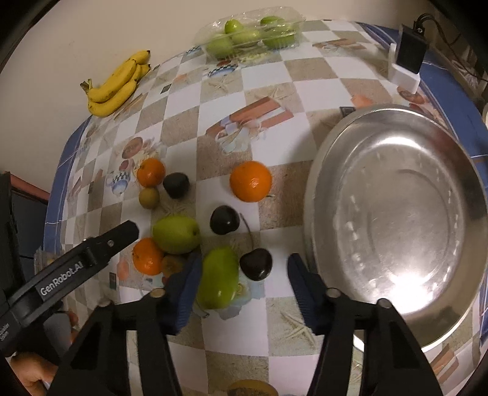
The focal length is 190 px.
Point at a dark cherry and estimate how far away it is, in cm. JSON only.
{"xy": [256, 263], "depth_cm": 14.2}
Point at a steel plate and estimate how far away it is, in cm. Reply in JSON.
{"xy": [395, 221], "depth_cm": 13.0}
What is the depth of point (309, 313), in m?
0.073
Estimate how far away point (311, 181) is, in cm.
13.1
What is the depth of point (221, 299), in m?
0.134
